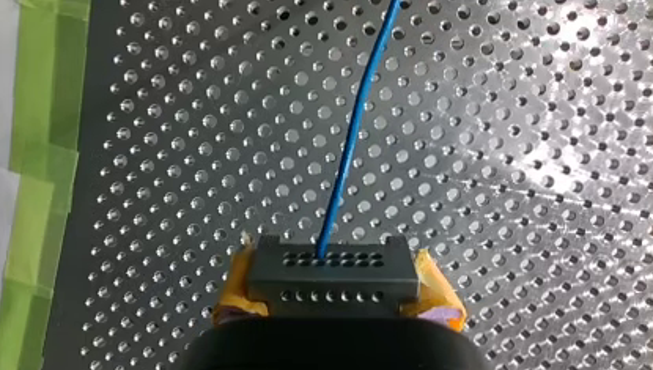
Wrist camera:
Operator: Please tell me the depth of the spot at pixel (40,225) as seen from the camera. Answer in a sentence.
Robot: The z-distance from the camera to the spot at pixel (40,225) is 35 centimeters.
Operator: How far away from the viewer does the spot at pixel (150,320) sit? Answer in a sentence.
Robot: From the viewpoint of this photo, the spot at pixel (150,320) is 36 centimeters away.
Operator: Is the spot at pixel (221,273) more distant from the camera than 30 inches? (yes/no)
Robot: No
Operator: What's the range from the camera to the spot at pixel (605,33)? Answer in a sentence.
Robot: The camera sees the spot at pixel (605,33) at a depth of 32 centimeters.
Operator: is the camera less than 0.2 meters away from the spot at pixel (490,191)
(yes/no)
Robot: No
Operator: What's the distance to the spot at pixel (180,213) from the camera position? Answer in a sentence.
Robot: The spot at pixel (180,213) is at a depth of 35 centimeters.
